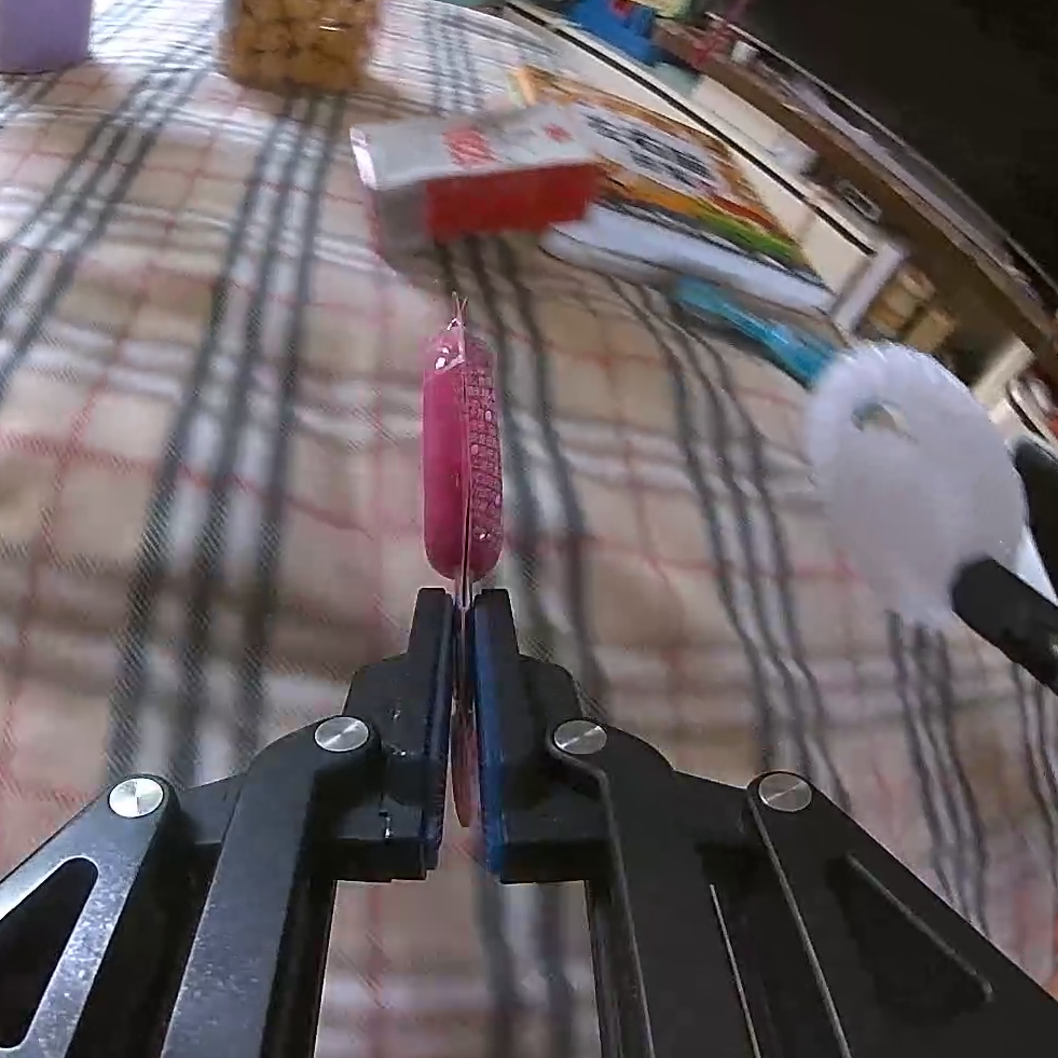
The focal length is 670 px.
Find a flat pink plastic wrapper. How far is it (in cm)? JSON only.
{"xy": [459, 452], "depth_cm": 11.5}
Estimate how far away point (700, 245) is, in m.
0.28
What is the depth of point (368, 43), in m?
0.31
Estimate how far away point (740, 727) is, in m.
0.15
